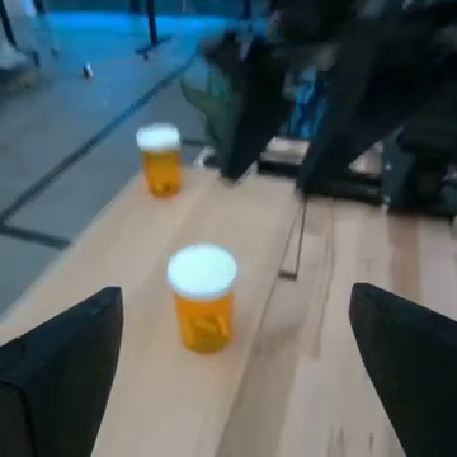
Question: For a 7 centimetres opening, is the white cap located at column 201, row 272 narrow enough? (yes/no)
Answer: Yes

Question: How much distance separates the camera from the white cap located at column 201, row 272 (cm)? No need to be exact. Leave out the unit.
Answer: 27

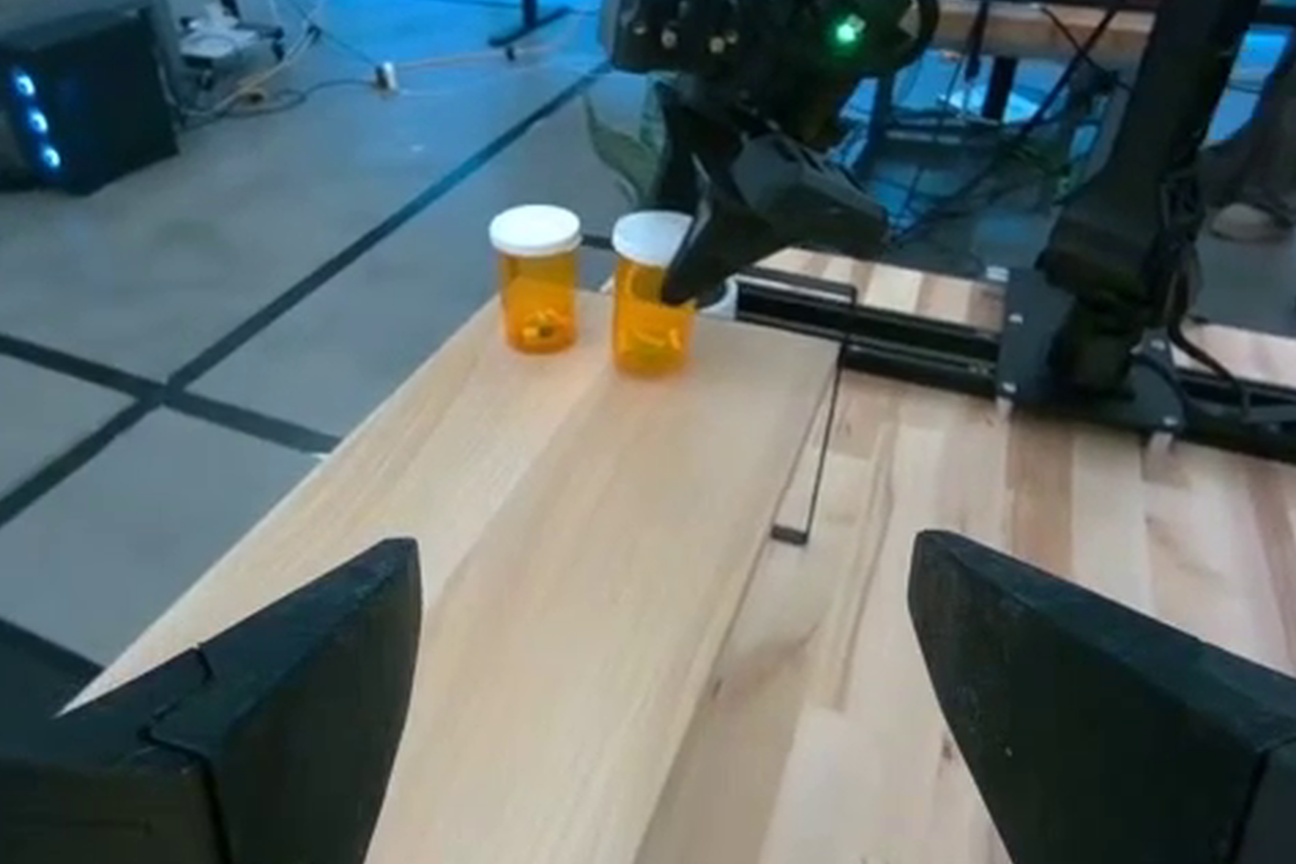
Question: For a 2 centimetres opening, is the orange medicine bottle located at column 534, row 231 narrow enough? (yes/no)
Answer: No

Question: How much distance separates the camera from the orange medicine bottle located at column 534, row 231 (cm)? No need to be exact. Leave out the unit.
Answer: 44

